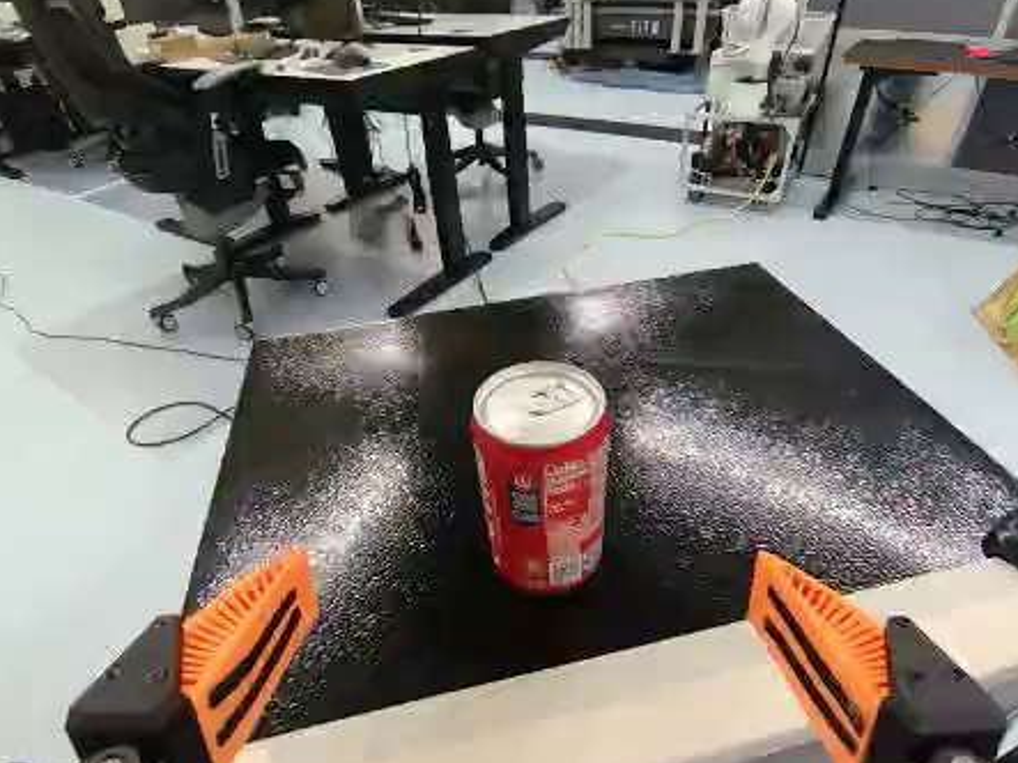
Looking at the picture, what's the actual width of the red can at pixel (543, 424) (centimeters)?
5.3 centimeters
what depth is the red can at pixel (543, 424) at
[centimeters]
21.5 centimeters
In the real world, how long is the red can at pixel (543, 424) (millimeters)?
113 millimeters
